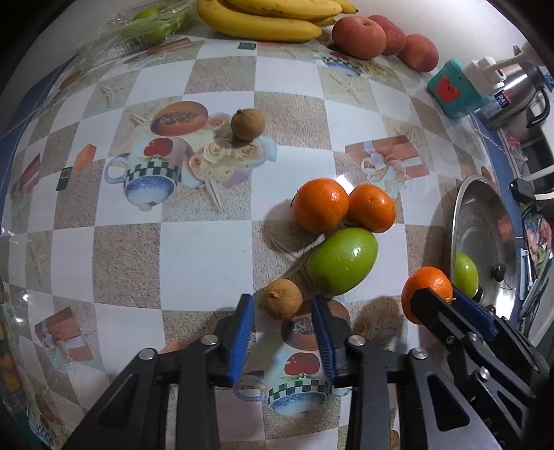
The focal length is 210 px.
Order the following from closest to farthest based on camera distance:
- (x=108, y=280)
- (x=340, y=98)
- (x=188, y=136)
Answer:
(x=108, y=280) < (x=188, y=136) < (x=340, y=98)

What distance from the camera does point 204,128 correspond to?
0.15m

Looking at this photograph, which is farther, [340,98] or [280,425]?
[340,98]

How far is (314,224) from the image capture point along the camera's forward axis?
5.03 inches

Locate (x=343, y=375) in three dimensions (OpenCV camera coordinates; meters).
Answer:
(0.022, 0.046, 0.063)

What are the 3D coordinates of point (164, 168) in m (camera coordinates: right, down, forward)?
(-0.089, -0.058, 0.139)

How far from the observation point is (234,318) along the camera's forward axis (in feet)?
0.30

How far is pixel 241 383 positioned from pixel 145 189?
161 mm

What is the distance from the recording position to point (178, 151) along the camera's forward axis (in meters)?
0.14

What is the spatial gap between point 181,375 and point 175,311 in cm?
8.5

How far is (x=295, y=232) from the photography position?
15.0 cm

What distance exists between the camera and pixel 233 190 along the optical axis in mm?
147

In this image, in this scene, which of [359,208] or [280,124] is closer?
[359,208]

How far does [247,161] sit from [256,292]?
0.10 m

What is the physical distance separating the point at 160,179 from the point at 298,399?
0.20m

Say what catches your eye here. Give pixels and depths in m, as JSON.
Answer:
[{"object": "small brown fruit", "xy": [282, 298], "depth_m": 0.121}, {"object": "green fruit", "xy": [342, 261], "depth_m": 0.119}]

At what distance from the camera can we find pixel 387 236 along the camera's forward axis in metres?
0.16

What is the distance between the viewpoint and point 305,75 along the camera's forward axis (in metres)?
0.17
